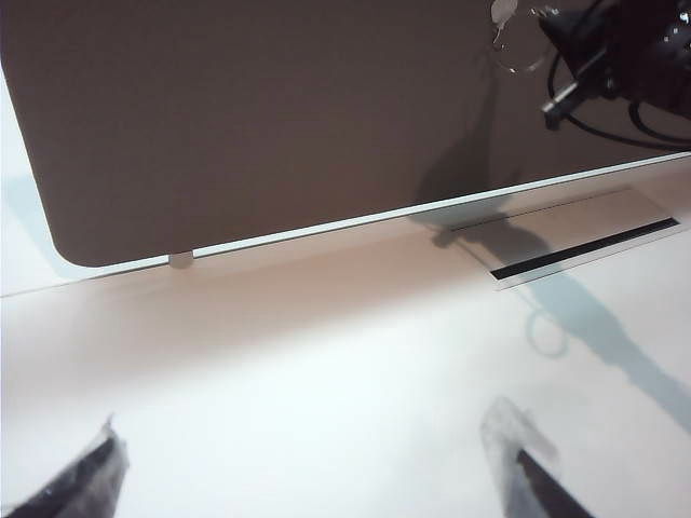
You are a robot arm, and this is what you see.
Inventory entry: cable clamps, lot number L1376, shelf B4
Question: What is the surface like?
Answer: Smooth and white

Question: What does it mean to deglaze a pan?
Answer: Loosening browned bits with liquid

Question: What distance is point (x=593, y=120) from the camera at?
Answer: Estimated at 656 mm.

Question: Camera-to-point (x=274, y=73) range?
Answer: Looks like 392 mm.

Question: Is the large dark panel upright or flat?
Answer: Upright

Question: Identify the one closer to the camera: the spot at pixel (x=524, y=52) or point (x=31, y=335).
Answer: Point (x=31, y=335) is closer to the camera.

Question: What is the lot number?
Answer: L1376

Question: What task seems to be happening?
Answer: A robot arm seems to be handling a small shiny item by an upright board.

